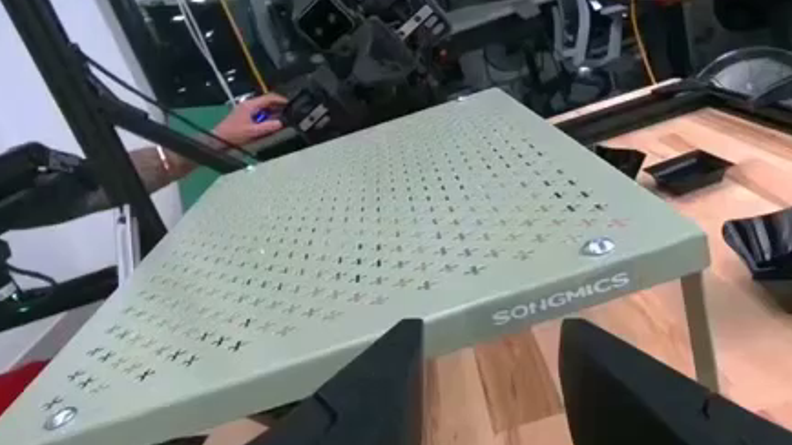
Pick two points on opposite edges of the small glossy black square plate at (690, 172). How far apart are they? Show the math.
Actual size ≈ 6.5 cm
Opposite edges: (657, 183), (722, 160)
Size in pixels = √((722 − 657)² + (183 − 160)²) = 69 px
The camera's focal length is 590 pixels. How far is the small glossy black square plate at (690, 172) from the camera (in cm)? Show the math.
Distance = focal length × actual size ÷ size in pixels = 590 × 6.5 ÷ 69 = 55.6 cm
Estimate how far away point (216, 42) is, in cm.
344.2
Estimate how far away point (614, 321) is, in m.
0.395
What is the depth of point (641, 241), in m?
0.172
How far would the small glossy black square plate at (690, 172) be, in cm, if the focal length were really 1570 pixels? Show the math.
Distance = focal length × actual size ÷ size in pixels = 1570 × 6.5 ÷ 69 = 147.9 cm
